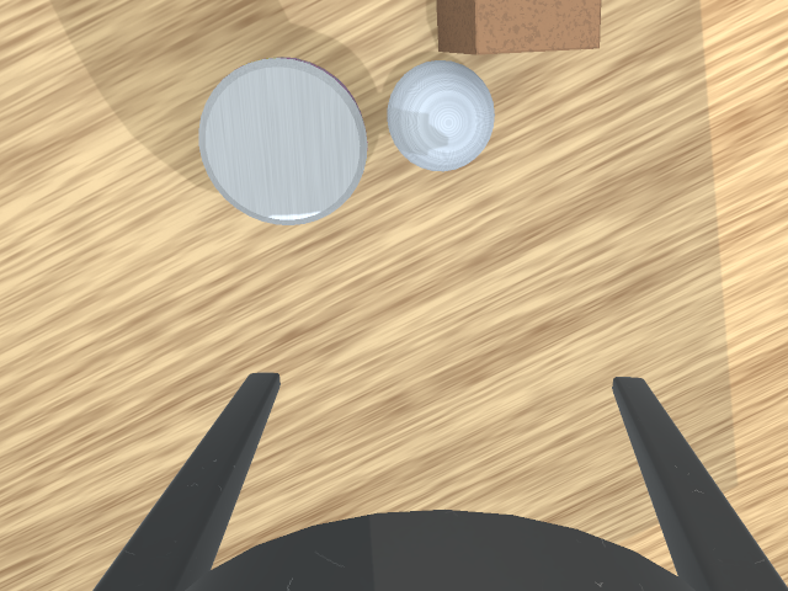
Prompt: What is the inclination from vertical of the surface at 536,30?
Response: 90°

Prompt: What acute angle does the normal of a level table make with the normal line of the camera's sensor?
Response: 21°

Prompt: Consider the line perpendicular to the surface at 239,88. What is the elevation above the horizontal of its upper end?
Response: 89°

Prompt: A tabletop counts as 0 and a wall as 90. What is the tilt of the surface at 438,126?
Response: 10°

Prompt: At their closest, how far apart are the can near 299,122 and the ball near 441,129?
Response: 0.012 metres

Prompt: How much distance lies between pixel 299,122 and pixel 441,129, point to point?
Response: 0.073 metres

